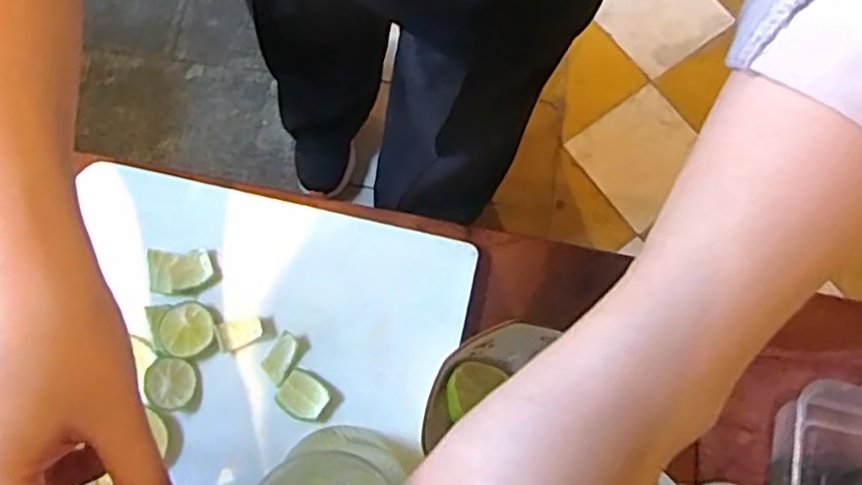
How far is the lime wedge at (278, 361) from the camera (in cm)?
41.7
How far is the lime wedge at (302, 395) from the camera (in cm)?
41.4
